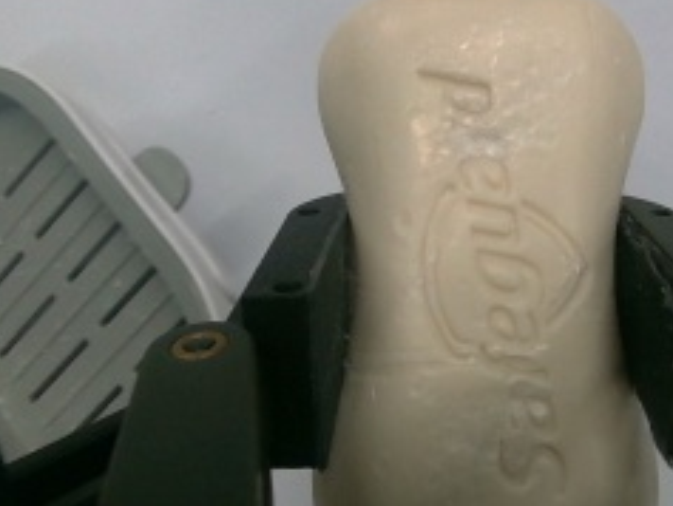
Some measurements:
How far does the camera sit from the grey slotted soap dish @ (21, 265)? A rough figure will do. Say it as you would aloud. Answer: One hundred ninety millimetres
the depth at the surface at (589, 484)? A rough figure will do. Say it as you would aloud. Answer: Seventy-three millimetres
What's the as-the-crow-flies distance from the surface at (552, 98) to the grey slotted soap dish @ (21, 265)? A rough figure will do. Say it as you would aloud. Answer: One hundred sixty-four millimetres
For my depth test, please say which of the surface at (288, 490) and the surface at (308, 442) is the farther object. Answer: The surface at (288, 490)
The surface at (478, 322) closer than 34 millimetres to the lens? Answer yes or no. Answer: No
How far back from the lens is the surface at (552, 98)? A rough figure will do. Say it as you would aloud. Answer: Seventy-five millimetres
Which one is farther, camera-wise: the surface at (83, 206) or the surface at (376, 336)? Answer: The surface at (83, 206)
